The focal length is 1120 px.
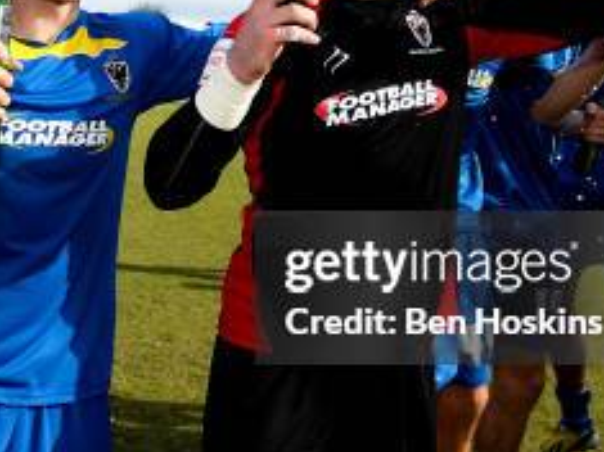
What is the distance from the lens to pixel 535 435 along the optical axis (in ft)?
25.7

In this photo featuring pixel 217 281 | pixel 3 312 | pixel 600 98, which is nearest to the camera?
pixel 3 312

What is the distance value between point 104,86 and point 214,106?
574 millimetres

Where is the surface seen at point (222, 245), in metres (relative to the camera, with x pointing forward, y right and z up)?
(15.78, -1.12, -0.27)

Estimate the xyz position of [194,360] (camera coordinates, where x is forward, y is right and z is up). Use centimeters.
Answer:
(919, -88, -109)

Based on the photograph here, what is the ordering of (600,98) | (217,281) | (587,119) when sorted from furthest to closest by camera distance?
1. (217,281)
2. (600,98)
3. (587,119)

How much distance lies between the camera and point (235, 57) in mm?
2922

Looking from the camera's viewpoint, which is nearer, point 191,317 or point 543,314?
point 543,314

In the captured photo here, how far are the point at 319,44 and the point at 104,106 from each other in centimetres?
68

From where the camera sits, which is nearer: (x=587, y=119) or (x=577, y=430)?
(x=587, y=119)

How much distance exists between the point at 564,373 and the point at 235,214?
41.3 ft

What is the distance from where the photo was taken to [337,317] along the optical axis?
3620 mm

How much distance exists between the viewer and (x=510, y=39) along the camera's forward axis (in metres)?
3.79

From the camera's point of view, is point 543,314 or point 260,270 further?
point 543,314

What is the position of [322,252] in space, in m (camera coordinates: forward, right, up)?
(3.59, 0.06, -0.08)

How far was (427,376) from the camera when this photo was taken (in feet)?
12.3

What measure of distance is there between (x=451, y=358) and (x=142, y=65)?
229cm

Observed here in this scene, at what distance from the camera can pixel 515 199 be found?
235 inches

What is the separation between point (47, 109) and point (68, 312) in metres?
0.62

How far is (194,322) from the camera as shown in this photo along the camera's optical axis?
1062 cm

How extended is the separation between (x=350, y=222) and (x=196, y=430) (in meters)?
4.11

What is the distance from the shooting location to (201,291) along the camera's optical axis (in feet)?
39.8

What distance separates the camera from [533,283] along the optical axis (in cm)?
629
